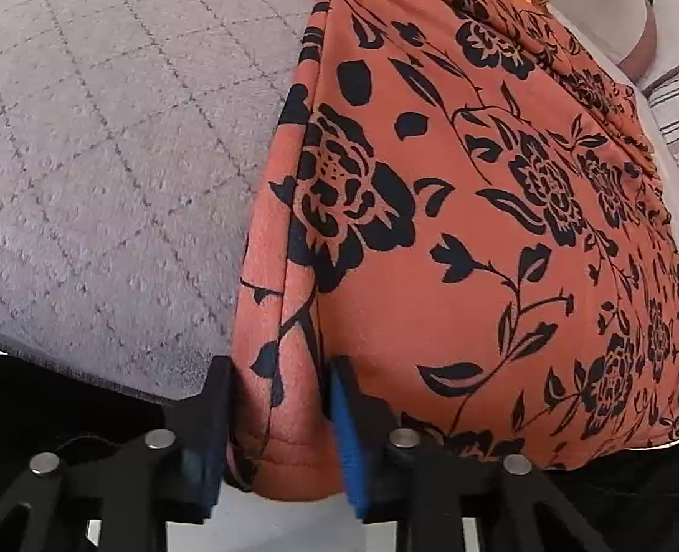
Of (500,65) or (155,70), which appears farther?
(500,65)

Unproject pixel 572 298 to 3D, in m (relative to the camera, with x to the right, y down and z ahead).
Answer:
(0.126, 0.012, 0.178)

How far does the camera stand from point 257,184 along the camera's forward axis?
126 millimetres

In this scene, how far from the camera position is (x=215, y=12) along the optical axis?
14.2 cm

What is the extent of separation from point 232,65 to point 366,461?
148 mm

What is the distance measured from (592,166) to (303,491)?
0.295 meters

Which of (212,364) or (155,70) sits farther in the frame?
(155,70)

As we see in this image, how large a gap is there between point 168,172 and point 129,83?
0.044 m

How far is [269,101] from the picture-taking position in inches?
5.43

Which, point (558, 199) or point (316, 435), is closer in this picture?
point (316, 435)

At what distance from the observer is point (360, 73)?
155mm

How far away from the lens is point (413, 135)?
6.19 inches

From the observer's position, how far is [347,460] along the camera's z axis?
0.080 metres

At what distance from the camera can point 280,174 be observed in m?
0.119

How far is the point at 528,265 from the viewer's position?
16.6cm

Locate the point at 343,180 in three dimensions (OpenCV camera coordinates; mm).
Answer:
(2, -34, 134)

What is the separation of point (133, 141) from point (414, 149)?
111 mm

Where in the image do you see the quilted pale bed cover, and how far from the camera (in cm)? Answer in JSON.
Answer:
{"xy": [28, 102], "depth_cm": 9.5}
